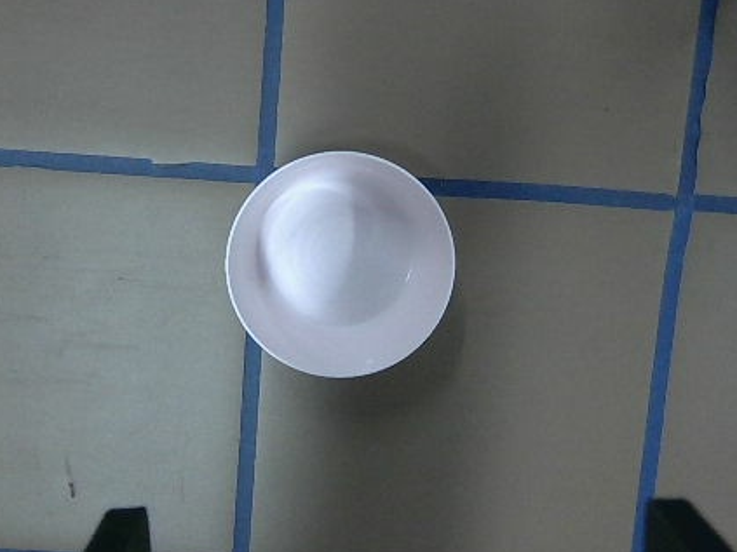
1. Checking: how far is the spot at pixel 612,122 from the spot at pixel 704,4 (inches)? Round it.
3 in
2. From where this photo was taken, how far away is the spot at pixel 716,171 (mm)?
469 mm
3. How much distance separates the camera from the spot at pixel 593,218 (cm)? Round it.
47 cm
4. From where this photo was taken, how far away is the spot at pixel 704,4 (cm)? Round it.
45 cm
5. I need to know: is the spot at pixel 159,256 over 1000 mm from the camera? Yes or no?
no
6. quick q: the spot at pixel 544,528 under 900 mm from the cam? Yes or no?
yes
